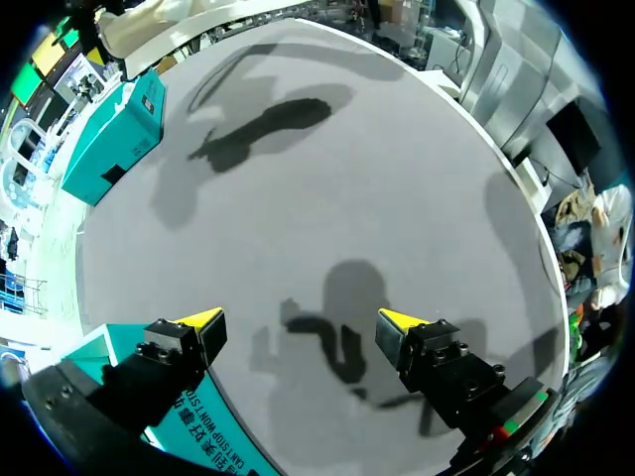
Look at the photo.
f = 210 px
Q: the depth at the surface at (189, 321)?
A: 7.9 cm
Q: how far is it the surface at (460, 90) to the surface at (386, 139)
A: 66.7 cm
Q: What distance separates the surface at (386, 139) from the camera?
A: 29.4 cm
Q: For this image, determine the depth of the surface at (214, 386).
A: 21.1 cm
Q: how far is the surface at (189, 321) from the surface at (463, 262) in real life
A: 30.5 cm
Q: What distance separates the surface at (348, 178) from the surface at (247, 226)?
A: 15.4 cm
Q: Do you think the surface at (348, 178) or the surface at (460, 90) is closer to the camera?
A: The surface at (348, 178)
